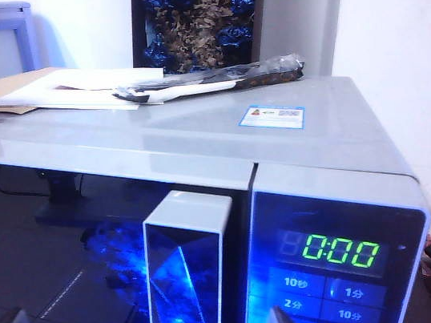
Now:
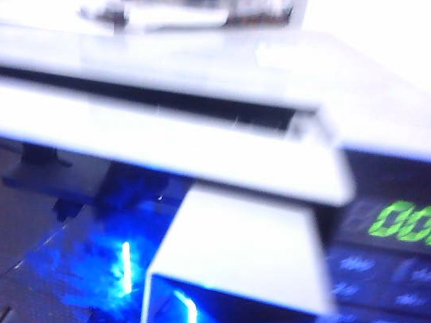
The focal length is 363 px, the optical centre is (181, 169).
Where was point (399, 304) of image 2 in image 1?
[341, 318]
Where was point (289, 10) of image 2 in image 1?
[300, 66]
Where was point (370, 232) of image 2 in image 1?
[304, 256]
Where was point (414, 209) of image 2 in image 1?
[331, 237]
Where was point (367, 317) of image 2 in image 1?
out of view
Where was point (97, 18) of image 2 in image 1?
[128, 94]
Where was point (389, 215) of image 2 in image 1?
[313, 241]
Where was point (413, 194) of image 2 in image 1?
[325, 225]
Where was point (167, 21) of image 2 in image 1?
[182, 91]
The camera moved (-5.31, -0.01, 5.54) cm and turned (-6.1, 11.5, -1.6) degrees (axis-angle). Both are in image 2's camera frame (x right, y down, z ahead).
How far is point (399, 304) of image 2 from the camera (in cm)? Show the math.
Same point in image 1: (341, 318)
Lens distortion: small
Corrected for the turn = (341, 318) rotated by (6.1, -11.5, 1.6) degrees = (253, 270)
Shift in x = 253 - 399 = -146 px
Pixels from centre = 253 - 181 = 72 px
Depth = (focal length * move right - pixels from centre * move ahead) / shift = (363 * (-5.31) - 72 * 5.54) / (-146) = (-1927.53 - 398.88) / (-146) = -2326.41 / (-146) = 15.9 cm
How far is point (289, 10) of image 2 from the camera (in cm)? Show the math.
Same point in image 1: (300, 66)
Lens distortion: small
Corrected for the turn = (300, 66) rotated by (6.1, -11.5, 1.6) degrees = (229, 31)
Shift in x = 229 - 289 = -60 px
Pixels from centre = 229 - 181 = 48 px
Depth = (focal length * move right - pixels from centre * move ahead) / shift = (363 * (-5.31) - 48 * 5.54) / (-60) = (-1927.53 - 265.92) / (-60) = -2193.45 / (-60) = 36.6 cm
